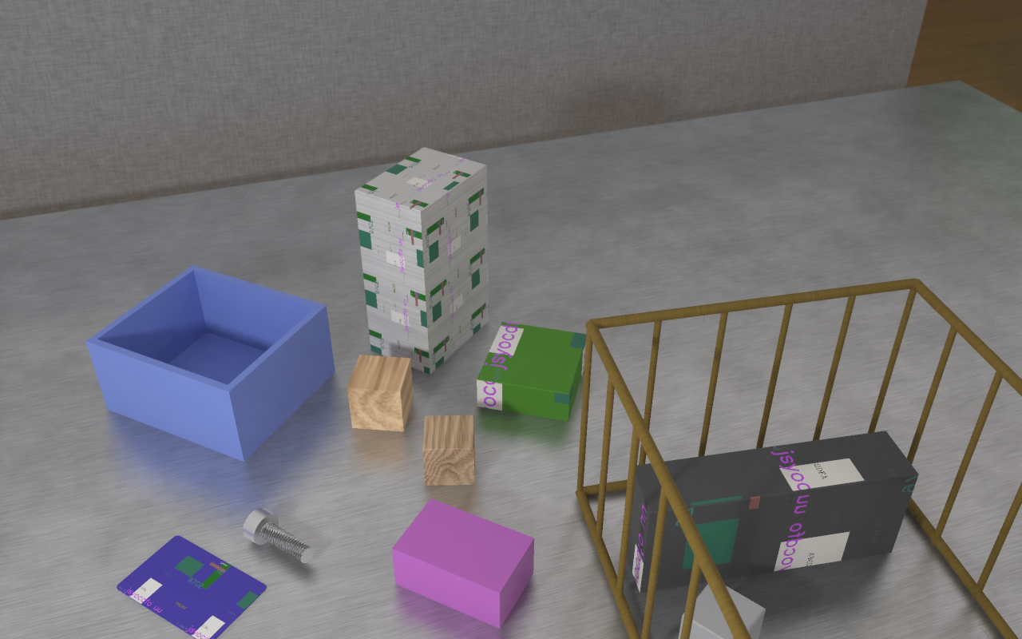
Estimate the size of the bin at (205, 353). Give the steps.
Real span: about 16.5 cm
Endpoints: (116, 319), (312, 394)
Span in the image = sqrt((312 - 116)^2 + (394 - 319)^2) = 210 px
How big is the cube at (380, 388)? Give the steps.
Real span: about 5.7 cm
Endpoints: (378, 429), (382, 356)
Span in the image = sqrt((382 - 378)^2 + (429 - 356)^2) = 73 px
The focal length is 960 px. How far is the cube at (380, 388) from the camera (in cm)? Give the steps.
Depth = focal length * real span / span in the image = 960 * 5.7 / 73 = 75.0 cm
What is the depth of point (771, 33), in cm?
135.0
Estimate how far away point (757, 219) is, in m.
1.04
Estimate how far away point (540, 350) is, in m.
0.80
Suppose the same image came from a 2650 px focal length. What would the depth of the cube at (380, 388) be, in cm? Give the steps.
Depth = focal length * real span / span in the image = 2650 * 5.7 / 73 = 206.9 cm
